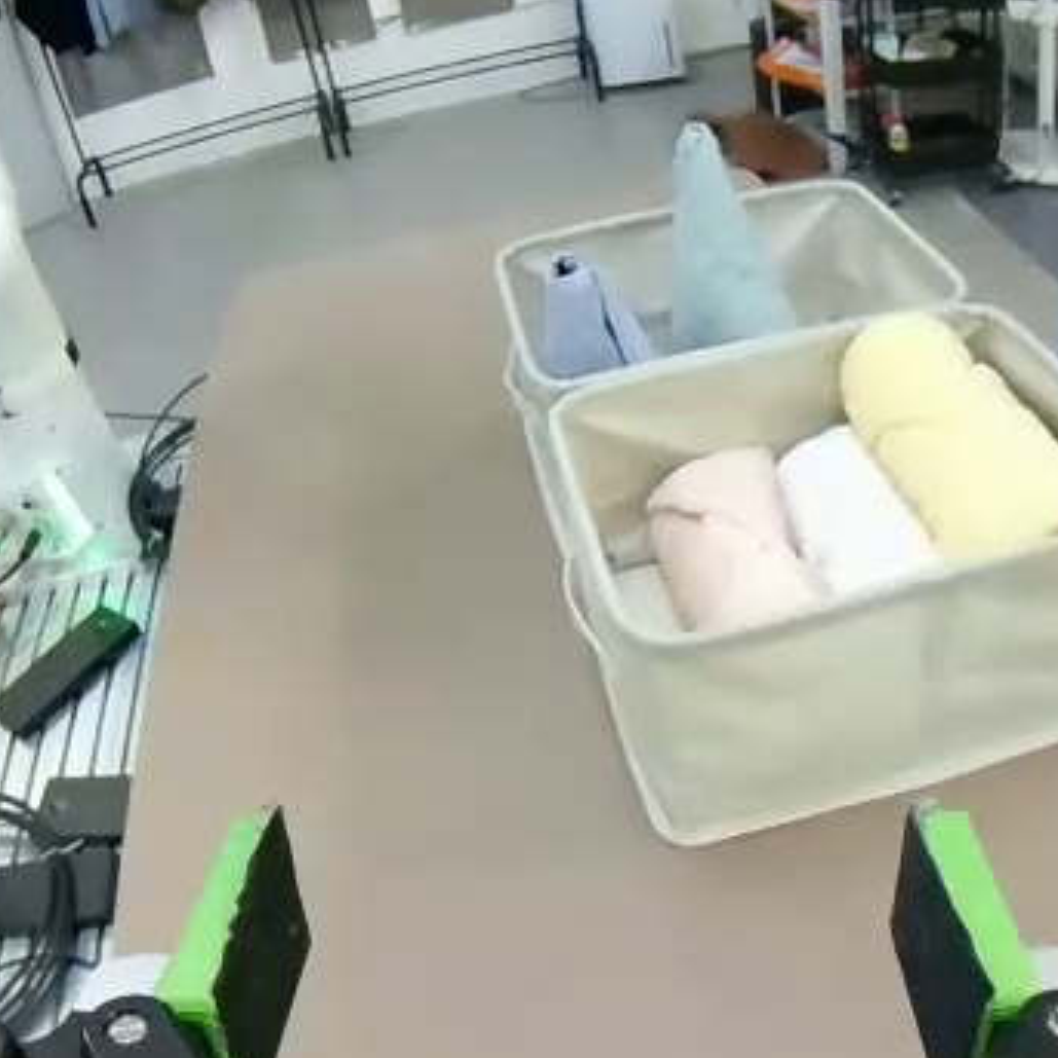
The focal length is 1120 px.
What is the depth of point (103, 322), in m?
3.249
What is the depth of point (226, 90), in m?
4.099
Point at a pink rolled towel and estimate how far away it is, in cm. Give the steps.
Pixel: (732, 538)
Edge pixels: (659, 565), (788, 522)
Span in pixels = sqrt((788 - 659)^2 + (565 - 522)^2) = 136 px
Physical span: about 7.9 cm
Distance from the camera = focal length * physical span / span in pixels = 1120 * 7.9 / 136 = 65.1 cm
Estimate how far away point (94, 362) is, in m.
3.014
